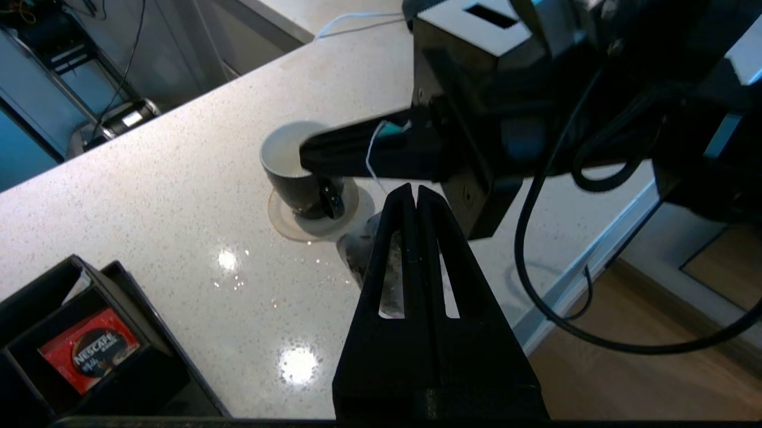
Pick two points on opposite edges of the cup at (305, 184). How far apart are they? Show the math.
Real size ≈ 11.5 cm
Opposite edges: (288, 124), (316, 218)
Size in pixels = √((316 − 288)² + (218 − 124)²) = 98 px
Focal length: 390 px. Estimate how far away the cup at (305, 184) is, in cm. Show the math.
Depth = focal length × real size / size in pixels = 390 × 11.5 / 98 = 45.8 cm
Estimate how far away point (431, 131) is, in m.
0.213
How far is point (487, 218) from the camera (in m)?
0.204
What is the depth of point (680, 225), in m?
1.037
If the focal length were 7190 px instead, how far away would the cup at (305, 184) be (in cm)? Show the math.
Depth = focal length × real size / size in pixels = 7190 × 11.5 / 98 = 843.7 cm
